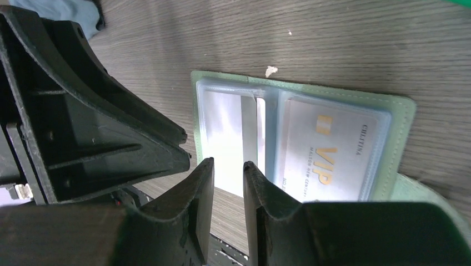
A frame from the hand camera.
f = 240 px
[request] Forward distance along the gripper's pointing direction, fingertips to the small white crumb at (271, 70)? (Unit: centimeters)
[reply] Approx. 5.6 cm.
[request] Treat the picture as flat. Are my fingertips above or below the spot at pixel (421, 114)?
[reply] Below.
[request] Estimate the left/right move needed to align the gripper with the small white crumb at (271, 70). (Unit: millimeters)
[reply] Right: 29 mm.
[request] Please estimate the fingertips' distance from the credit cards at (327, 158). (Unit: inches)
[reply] Approx. 2.4 in.
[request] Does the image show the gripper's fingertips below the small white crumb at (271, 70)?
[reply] Yes.
